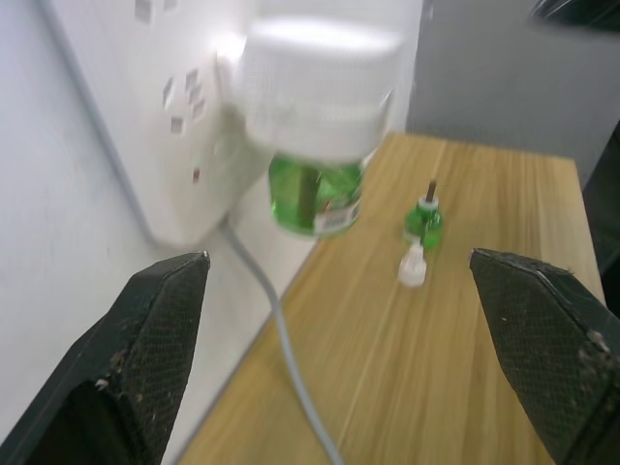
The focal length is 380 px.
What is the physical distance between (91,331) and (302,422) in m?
0.252

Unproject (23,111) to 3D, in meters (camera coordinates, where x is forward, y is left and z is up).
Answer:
(0.117, 0.089, 0.038)

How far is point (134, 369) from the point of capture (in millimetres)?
61

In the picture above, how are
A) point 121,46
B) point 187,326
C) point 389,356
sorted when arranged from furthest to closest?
point 389,356
point 121,46
point 187,326

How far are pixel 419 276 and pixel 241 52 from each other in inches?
11.09

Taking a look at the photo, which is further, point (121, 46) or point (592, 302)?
point (121, 46)

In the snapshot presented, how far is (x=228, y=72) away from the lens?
15.1 cm

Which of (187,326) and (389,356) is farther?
(389,356)

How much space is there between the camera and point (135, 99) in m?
0.131

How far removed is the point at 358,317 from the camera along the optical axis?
1.148 ft

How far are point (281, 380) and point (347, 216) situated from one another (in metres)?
0.186

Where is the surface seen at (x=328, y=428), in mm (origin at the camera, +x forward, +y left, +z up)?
(278, -14, -144)

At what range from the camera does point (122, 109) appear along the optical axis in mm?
131

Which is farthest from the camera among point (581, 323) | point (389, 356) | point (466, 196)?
point (466, 196)

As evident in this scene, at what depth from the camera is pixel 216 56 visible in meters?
0.155

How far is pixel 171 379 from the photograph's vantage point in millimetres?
75

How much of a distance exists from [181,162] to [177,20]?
52mm

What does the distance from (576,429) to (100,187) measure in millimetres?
162

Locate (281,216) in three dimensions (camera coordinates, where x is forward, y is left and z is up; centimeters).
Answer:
(17.8, 1.3, 0.8)

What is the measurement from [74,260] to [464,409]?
0.928ft

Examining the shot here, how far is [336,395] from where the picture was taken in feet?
0.978

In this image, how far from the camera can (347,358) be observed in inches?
12.65

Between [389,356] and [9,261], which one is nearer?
[9,261]
